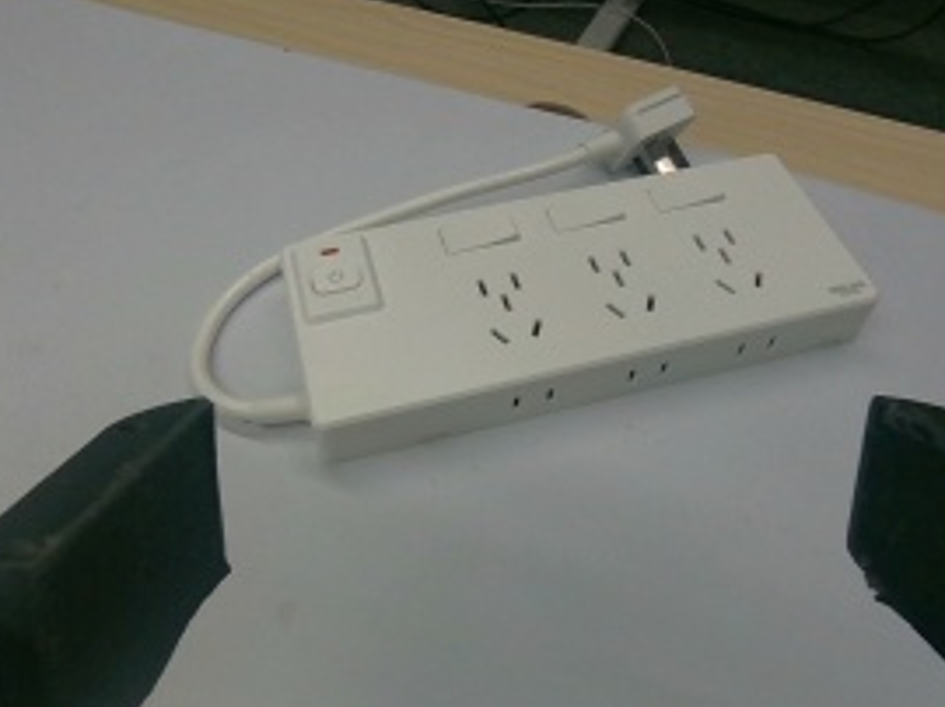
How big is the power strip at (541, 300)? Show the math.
Physical size ≈ 20.9 cm
Opposite edges: (303, 355), (832, 234)
Size in pixels = √((832 − 303)² + (355 − 234)²) = 543 px
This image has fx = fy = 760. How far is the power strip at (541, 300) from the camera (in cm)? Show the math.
Distance = focal length × physical size / size in pixels = 760 × 20.9 / 543 = 29.3 cm
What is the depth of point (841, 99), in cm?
146.6
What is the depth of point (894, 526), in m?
0.09
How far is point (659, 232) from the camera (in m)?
0.30
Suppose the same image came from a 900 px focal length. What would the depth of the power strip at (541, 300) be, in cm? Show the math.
Distance = focal length × physical size / size in pixels = 900 × 20.9 / 543 = 34.6 cm
